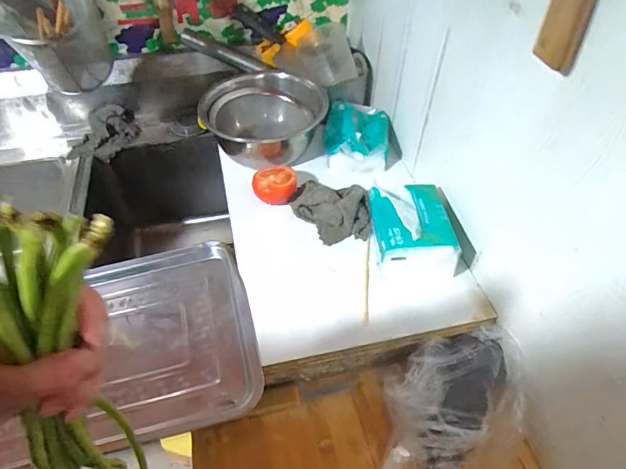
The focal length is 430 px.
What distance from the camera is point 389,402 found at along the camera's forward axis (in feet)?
1.615

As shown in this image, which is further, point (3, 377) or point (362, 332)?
point (362, 332)

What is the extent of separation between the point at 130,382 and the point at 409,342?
0.331 m

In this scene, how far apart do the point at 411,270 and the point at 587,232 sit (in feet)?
0.760

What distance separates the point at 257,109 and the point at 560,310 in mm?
551

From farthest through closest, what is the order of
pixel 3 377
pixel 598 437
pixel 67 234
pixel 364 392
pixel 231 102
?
pixel 231 102, pixel 364 392, pixel 598 437, pixel 3 377, pixel 67 234

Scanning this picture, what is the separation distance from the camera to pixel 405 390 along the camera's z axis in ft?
1.564

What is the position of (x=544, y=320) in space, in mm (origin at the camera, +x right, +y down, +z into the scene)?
(235, 87, 449)

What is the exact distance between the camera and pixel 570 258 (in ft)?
1.316

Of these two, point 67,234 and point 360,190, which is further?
point 360,190

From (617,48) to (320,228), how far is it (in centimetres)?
38.9

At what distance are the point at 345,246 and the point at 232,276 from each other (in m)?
0.162

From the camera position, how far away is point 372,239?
606 mm

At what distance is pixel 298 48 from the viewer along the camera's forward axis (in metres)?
0.765

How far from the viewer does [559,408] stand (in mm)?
444

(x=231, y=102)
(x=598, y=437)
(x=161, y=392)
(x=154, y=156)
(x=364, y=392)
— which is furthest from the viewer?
(x=154, y=156)

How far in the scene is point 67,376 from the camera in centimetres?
21.5

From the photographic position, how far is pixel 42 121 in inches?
32.17

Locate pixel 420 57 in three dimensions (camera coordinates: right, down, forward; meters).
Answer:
(0.151, -0.250, 0.613)

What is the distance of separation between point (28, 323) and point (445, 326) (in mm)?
447

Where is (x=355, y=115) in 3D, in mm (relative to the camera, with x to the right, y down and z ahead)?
(74, -209, 757)

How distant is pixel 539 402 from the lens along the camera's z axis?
1.535 feet

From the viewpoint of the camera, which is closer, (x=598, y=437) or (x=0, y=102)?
(x=598, y=437)
